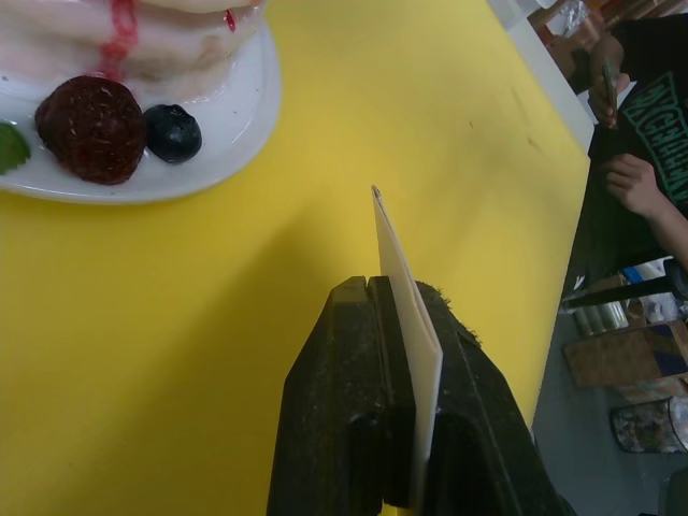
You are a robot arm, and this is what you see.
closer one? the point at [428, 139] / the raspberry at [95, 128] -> raspberry at [95, 128]
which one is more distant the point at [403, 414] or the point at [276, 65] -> point at [276, 65]
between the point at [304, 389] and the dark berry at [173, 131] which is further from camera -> dark berry at [173, 131]
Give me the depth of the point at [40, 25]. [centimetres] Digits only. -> 7
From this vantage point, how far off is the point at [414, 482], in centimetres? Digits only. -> 6
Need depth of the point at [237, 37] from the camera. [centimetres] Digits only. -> 10
